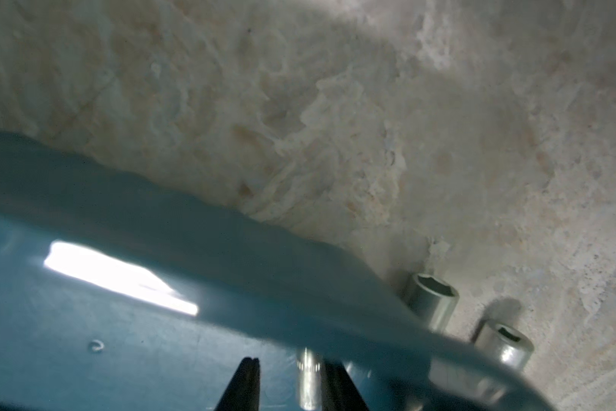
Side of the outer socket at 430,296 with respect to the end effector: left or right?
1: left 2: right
2

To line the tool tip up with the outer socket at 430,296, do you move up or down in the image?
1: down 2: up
2

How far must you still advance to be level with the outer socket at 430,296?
0.011 meters

